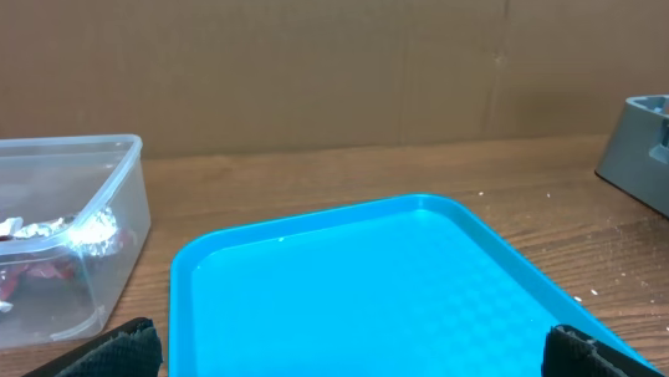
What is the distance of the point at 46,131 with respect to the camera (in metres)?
0.57

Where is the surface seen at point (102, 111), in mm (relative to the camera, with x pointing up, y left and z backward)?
(105, 316, -565)

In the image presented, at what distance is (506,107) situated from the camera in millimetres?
635

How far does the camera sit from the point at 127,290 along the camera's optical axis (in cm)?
35.8

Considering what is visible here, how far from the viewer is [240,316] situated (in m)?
0.33

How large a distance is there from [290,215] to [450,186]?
8.36 inches

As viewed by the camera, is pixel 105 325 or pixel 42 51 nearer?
pixel 105 325

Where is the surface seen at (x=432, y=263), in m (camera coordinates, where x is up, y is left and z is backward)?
(-0.071, -0.093, -0.379)

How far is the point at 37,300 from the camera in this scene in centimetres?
28.7

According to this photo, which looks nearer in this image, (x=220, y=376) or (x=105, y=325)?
(x=220, y=376)

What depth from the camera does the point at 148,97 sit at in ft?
1.85

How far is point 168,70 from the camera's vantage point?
55.0 cm

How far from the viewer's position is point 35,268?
27.1cm

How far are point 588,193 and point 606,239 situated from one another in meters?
0.10

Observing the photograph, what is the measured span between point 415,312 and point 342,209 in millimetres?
150

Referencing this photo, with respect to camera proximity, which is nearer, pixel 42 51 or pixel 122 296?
pixel 122 296

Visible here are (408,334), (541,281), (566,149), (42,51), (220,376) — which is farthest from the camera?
(566,149)

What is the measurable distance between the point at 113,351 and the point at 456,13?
0.59 m

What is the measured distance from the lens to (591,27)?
59.1 centimetres

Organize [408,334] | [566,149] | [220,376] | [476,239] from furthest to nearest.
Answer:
[566,149], [476,239], [408,334], [220,376]

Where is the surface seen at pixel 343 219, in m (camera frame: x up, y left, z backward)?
(-0.034, -0.011, -0.439)

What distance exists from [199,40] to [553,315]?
0.51 metres

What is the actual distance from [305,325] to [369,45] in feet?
1.32
